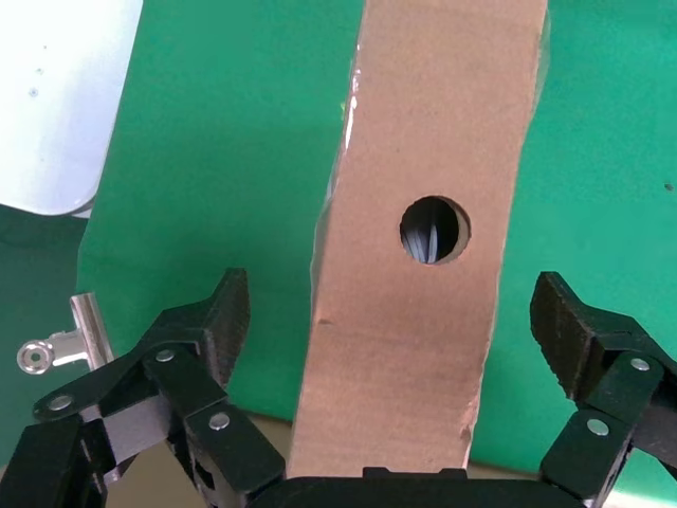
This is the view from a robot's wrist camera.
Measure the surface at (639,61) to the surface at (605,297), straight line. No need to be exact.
Approx. 19 centimeters.
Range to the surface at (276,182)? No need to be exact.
Approx. 37 centimeters.
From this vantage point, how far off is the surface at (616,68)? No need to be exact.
Approx. 35 centimeters.
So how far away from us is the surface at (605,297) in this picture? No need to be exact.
Approx. 35 centimeters.
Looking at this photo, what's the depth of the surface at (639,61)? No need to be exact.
Approx. 35 centimeters.
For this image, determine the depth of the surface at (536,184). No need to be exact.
Approx. 36 centimeters.
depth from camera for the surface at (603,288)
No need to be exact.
Approx. 35 centimeters.
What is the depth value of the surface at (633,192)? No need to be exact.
Approx. 35 centimeters.
